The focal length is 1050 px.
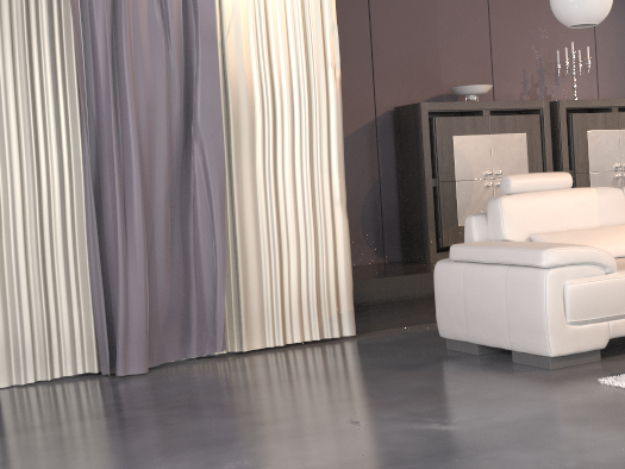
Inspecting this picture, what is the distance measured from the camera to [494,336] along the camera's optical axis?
4823mm

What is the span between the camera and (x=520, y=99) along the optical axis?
25.5 ft

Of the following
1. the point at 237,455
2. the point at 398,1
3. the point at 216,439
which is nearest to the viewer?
the point at 237,455

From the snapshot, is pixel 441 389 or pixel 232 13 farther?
pixel 232 13

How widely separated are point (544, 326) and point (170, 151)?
6.81ft

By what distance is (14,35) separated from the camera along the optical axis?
16.9 feet

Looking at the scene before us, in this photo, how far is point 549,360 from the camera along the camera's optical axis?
14.8ft

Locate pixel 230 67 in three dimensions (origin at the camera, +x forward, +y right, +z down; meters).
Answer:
(5.57, -0.43, -0.88)

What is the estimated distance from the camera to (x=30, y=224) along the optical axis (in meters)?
5.19

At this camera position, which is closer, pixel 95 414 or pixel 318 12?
pixel 95 414

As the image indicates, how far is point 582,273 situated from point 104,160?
233cm

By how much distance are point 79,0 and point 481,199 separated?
10.4 feet

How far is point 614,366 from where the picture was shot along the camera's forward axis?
14.7ft

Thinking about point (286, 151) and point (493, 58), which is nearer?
point (286, 151)

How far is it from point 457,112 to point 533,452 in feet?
14.2

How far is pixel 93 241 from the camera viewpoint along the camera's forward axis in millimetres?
5197

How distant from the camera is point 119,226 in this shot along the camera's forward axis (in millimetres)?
5157

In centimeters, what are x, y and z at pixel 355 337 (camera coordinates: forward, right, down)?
(593, 24, 58)

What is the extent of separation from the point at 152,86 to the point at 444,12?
2948mm

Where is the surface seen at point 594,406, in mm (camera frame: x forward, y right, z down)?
(3752, 1019, 623)

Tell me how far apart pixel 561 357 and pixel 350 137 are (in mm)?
3023

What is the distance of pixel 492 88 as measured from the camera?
766cm

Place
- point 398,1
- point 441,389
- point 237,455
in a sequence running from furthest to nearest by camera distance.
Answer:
point 398,1
point 441,389
point 237,455
